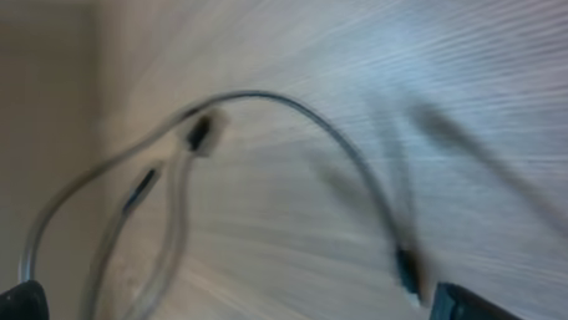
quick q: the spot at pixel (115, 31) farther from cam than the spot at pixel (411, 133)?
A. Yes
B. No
A.
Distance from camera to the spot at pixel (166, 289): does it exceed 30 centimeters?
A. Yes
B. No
A.
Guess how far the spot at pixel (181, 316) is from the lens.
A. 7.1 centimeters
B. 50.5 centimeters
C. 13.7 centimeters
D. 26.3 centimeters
B.
